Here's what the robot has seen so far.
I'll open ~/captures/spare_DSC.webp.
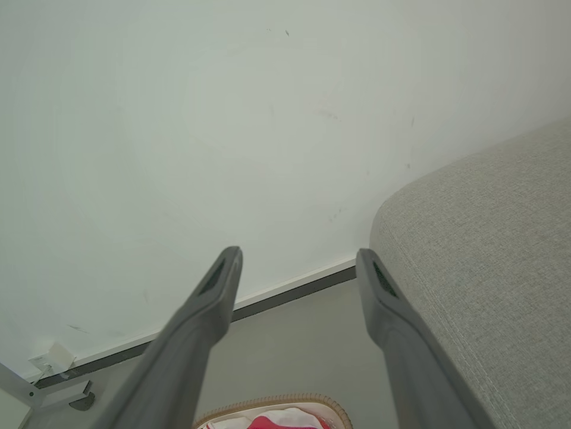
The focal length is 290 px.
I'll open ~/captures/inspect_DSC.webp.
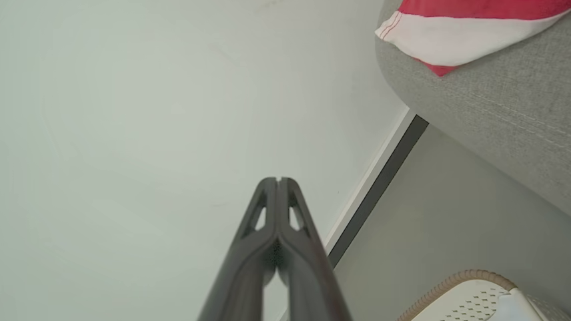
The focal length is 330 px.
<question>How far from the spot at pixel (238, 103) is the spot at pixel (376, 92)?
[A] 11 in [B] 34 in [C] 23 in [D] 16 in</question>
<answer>A</answer>
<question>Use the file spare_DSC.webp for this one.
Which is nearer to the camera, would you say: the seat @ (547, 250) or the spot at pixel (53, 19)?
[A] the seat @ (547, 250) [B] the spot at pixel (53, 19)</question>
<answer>A</answer>
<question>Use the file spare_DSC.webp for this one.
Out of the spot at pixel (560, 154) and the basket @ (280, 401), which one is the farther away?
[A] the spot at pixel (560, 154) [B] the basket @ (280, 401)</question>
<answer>B</answer>
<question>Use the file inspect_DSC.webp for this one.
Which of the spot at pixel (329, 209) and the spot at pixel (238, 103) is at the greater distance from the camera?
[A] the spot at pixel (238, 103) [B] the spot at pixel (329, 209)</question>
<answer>B</answer>
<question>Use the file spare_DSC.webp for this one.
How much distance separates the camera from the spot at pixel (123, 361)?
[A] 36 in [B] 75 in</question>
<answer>A</answer>
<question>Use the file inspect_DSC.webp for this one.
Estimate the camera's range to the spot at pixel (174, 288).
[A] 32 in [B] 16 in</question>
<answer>A</answer>
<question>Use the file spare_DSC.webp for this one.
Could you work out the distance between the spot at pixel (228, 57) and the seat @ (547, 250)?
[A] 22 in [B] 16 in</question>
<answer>A</answer>
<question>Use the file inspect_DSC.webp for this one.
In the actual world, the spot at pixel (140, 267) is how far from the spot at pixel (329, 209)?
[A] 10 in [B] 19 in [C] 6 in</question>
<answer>B</answer>
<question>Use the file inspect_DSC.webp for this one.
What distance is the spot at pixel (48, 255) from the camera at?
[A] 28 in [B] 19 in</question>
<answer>A</answer>
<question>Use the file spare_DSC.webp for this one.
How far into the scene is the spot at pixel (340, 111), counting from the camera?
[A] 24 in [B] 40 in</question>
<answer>A</answer>
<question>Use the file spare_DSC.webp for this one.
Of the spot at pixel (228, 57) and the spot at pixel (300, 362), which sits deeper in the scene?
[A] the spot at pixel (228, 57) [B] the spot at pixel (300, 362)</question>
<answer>B</answer>
